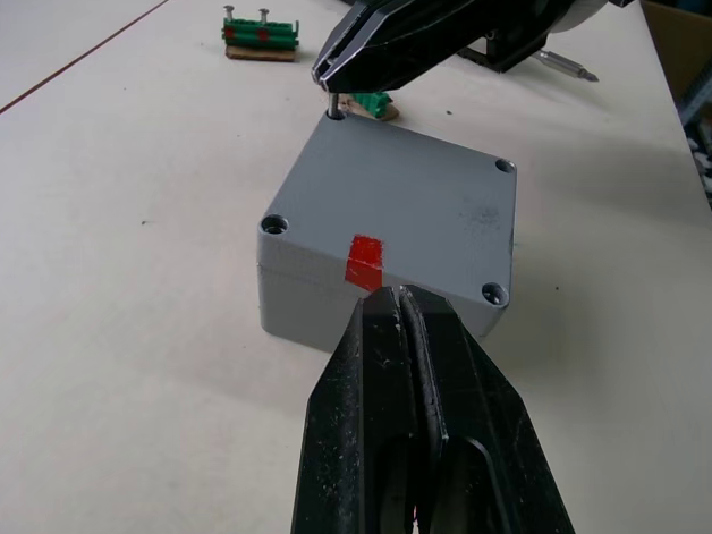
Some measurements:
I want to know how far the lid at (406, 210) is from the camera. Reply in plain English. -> The camera is 147 millimetres from the lid at (406, 210).
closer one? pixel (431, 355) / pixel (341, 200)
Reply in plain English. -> Should be pixel (431, 355).
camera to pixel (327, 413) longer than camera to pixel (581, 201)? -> Nope.
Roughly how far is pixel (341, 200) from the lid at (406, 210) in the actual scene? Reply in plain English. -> It comes to 22 millimetres.
